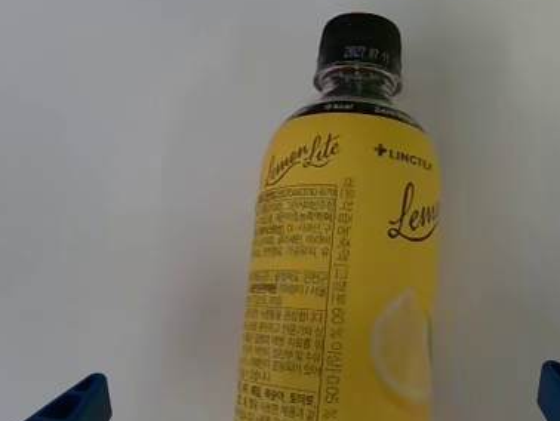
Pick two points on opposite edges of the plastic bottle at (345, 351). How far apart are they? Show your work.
Actual span ≈ 5.9 cm
Endpoints: (241, 345), (431, 357)
Span in pixels = √((431 − 241)² + (357 − 345)²) = 190 px
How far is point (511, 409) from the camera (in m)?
0.211
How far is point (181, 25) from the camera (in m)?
0.273
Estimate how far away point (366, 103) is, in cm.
18.8
